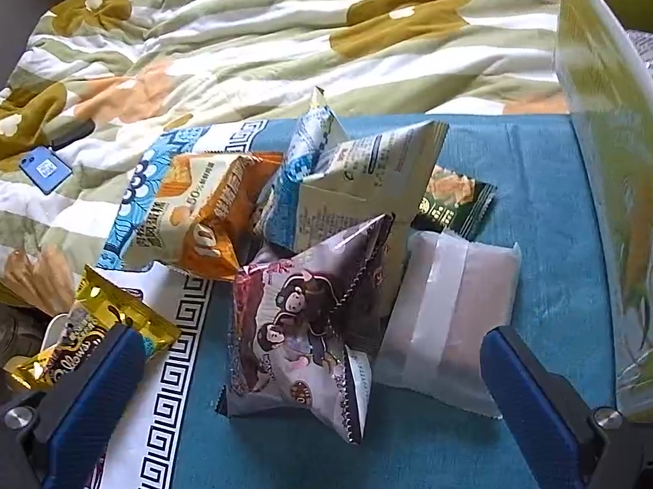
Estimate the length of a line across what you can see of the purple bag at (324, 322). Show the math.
Actual size ~ 7.3 cm
Edge pixels: (233, 310), (381, 330)
Size in the image = sqrt((381 - 233)**2 + (330 - 310)**2) = 149 px
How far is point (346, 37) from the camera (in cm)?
67.4
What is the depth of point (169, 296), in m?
0.276
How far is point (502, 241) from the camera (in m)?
0.226
